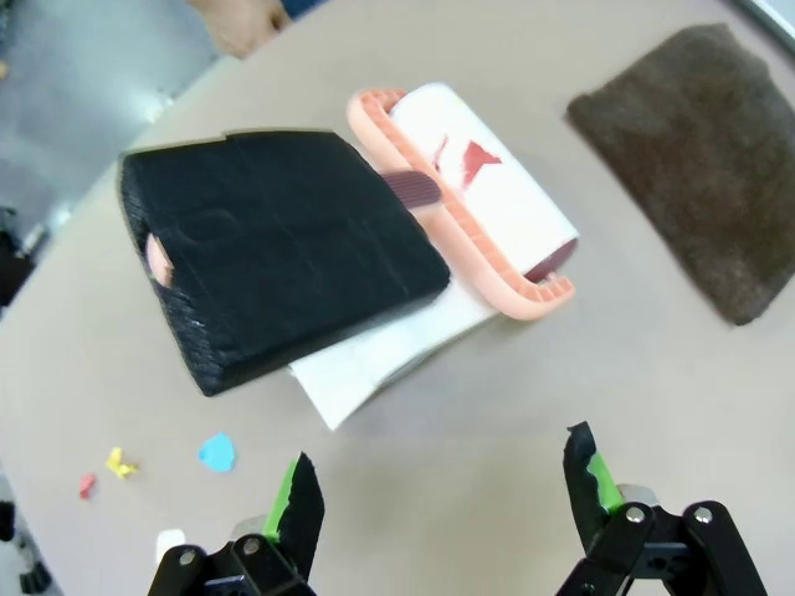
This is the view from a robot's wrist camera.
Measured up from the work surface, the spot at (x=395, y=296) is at 11.1 centimeters.
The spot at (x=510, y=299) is 6.3 centimeters above the work surface.
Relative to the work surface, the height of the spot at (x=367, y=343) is 8.7 centimeters.
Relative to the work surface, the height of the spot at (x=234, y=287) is 14.2 centimeters.
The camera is 23.7 centimeters above the work surface.
